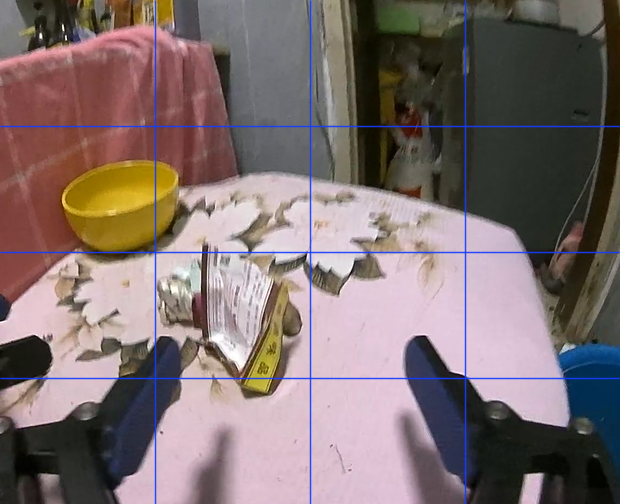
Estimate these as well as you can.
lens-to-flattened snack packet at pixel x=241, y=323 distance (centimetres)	17.3
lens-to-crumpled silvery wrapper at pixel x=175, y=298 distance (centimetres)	21.2
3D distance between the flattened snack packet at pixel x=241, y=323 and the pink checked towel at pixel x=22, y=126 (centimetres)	31.2
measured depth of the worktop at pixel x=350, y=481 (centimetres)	11.9
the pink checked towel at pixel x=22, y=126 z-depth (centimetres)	23.1
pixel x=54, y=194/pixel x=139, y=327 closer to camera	pixel x=139, y=327
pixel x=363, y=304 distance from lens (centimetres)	22.1
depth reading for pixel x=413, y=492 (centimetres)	11.1
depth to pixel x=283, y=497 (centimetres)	11.5
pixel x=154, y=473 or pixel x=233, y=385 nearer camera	pixel x=154, y=473
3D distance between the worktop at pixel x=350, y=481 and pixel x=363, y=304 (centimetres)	12.1
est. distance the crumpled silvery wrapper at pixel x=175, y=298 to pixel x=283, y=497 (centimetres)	14.5
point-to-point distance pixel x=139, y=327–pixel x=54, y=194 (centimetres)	21.5
